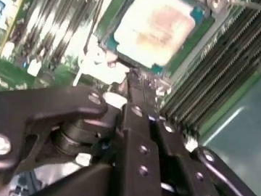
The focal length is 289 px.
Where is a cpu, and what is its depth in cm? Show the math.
Position in the image: (160, 22)
Endpoints: (128, 9), (180, 46)
Span in pixels = √((180 − 128)² + (46 − 9)²) = 64 px
Physical span ≈ 4.3 cm
Depth = focal length × physical span ÷ span in pixels = 289 × 4.3 ÷ 64 = 19.4 cm
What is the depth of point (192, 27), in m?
0.19
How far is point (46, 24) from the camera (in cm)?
19.2
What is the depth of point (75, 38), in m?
0.20
